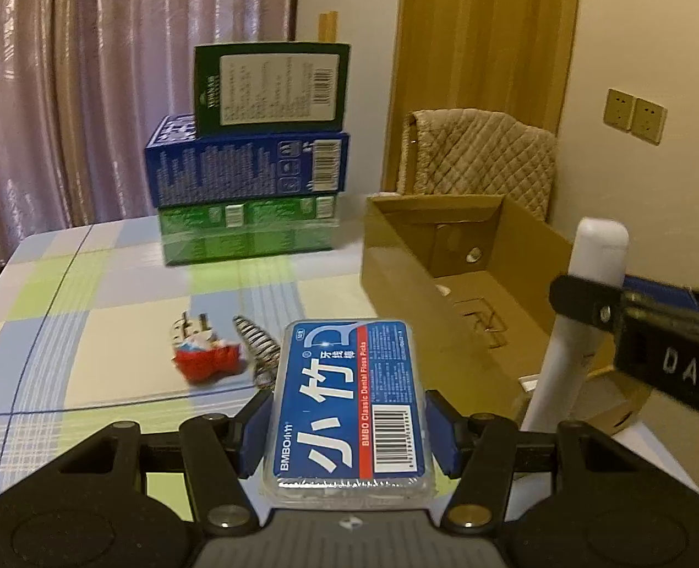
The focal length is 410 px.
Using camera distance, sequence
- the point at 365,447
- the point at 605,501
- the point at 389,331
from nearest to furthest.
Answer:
the point at 605,501 → the point at 365,447 → the point at 389,331

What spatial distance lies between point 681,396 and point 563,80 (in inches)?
41.74

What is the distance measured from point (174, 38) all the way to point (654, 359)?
1.545m

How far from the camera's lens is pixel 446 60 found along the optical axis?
74.1 cm

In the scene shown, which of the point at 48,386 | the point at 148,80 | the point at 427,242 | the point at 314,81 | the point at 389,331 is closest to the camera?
the point at 389,331

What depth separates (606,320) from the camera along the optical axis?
0.140m

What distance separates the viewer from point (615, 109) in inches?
29.83

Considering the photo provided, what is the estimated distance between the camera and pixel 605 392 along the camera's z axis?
0.905 ft

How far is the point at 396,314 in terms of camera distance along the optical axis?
44.4 cm

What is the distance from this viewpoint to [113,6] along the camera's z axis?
39.34 inches

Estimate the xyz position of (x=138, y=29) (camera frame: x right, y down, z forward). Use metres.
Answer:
(-0.734, -0.896, 1.094)

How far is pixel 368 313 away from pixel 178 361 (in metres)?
0.243

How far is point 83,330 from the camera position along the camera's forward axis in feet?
1.450

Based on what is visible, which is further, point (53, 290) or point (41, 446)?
point (53, 290)

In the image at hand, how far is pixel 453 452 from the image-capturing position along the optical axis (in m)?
0.100

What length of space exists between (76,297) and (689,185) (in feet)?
3.715

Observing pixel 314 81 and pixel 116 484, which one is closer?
pixel 116 484

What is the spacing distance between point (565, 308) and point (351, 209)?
0.636 meters

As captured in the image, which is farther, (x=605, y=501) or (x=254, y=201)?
(x=254, y=201)

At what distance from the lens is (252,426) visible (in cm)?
11.0

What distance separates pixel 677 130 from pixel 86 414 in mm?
1103

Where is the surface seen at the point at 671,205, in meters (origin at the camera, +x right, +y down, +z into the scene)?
(0.696, -0.177, 0.677)

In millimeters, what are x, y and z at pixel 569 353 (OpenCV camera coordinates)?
(106, 33, 176)
